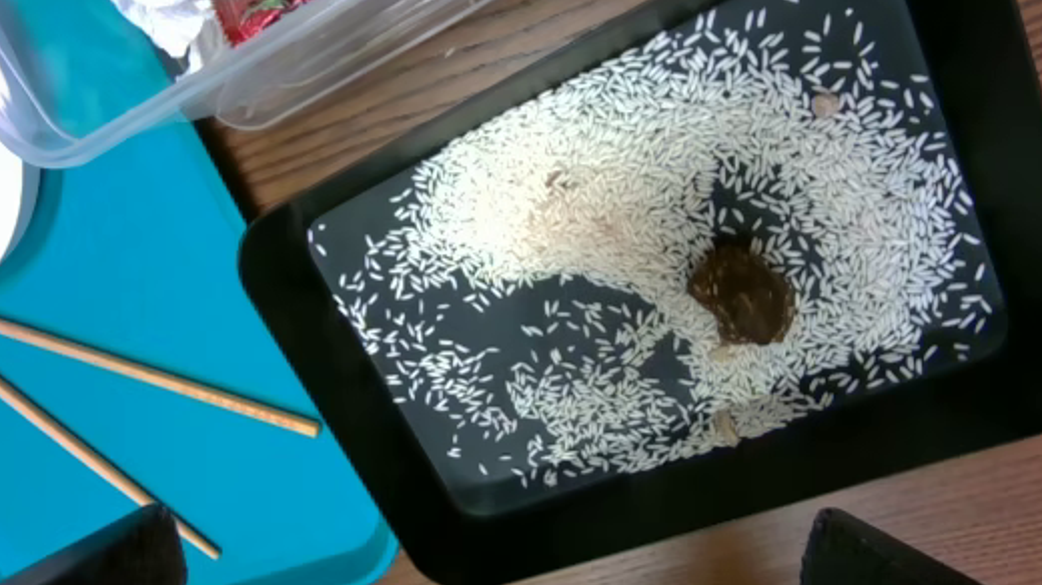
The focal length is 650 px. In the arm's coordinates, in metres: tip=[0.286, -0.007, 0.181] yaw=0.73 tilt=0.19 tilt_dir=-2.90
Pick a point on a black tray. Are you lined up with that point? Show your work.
Black tray: at (1012, 395)
Spot straight below the gripper: (568, 240)
Error right in the picture ~ 0.172 m
Error up in the picture ~ -0.049 m
Picture right, in the arm's axes = (cos(yaw), sin(yaw)) = (cos(0.73), sin(0.73)) = (0.745, 0.667)
Picture up, in the arm's axes = (-sin(yaw), cos(yaw)) = (-0.667, 0.745)
Move = error right * picture right + error up * picture up = 0.172 * (0.745, 0.667) + (-0.049) * (-0.667, 0.745) = (0.161, 0.078) m
Goal = tip + move = (0.286, -0.007) + (0.161, 0.078) = (0.447, 0.071) m
Distance to move = sqrt(0.161**2 + 0.078**2) = 0.179 m
Lined up (within 0.02 m)? 0.179 >= 0.02, so no
